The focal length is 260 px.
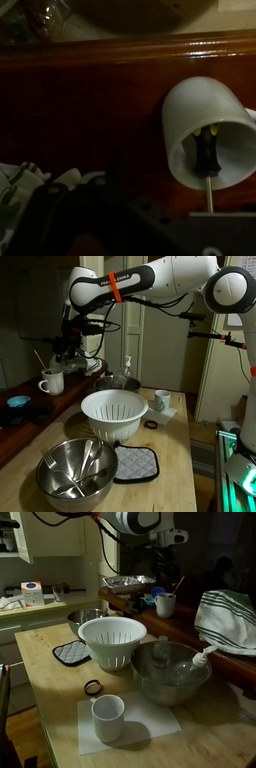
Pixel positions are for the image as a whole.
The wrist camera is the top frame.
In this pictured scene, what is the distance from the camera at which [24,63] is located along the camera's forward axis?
0.28m

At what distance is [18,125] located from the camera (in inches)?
12.38

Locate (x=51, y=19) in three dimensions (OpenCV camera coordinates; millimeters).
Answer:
(-106, -152, 374)

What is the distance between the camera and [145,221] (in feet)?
0.27

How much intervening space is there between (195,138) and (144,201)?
0.531ft

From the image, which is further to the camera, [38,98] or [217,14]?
[217,14]

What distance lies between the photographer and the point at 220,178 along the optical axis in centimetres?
24.2

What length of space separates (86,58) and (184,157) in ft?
0.46

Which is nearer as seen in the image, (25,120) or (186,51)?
(186,51)

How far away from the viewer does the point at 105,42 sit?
0.28 metres

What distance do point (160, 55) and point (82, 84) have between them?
88mm

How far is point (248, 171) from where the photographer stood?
228 millimetres

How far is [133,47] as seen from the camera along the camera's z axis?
0.892 ft

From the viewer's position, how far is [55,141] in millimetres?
328

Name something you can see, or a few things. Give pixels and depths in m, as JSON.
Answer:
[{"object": "screwdriver", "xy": [206, 152], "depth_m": 0.235}]

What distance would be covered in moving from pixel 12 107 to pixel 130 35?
8.12 inches

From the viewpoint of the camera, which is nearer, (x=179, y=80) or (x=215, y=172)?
(x=215, y=172)

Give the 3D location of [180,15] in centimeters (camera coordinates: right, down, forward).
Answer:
(7.8, -16.9, 38.7)
